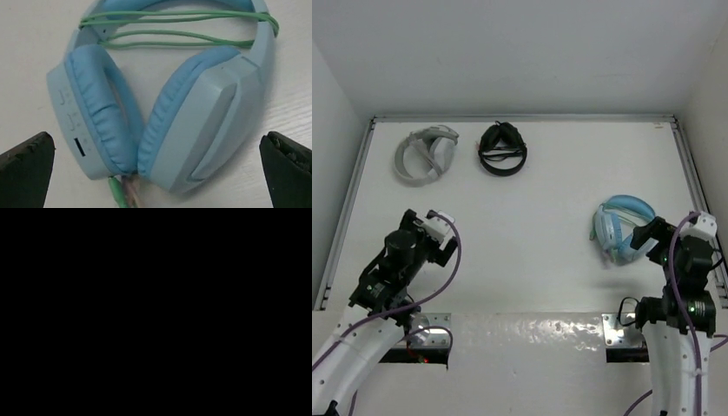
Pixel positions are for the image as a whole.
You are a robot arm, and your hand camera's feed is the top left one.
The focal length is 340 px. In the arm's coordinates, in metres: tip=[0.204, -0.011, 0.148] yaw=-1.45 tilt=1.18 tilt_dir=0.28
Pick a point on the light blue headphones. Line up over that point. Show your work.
Light blue headphones: pixel (166, 92)
Spot straight below the gripper: (207, 158)
Error right in the picture ≈ -0.020 m
Error up in the picture ≈ 0.042 m
Picture right, in the arm's axes = (cos(yaw), sin(yaw)) = (cos(-1.45), sin(-1.45)) = (0.121, -0.993)
Picture up, in the arm's axes = (-sin(yaw), cos(yaw)) = (0.993, 0.121)
Move = error right * picture right + error up * picture up = -0.020 * (0.121, -0.993) + 0.042 * (0.993, 0.121) = (0.039, 0.025) m
Target = tip + move = (0.204, -0.011) + (0.039, 0.025) = (0.243, 0.014) m
Distance to move = sqrt(0.039^2 + 0.025^2) = 0.046 m
Already lined up (within 0.02 m)? 0.046 >= 0.02, so no
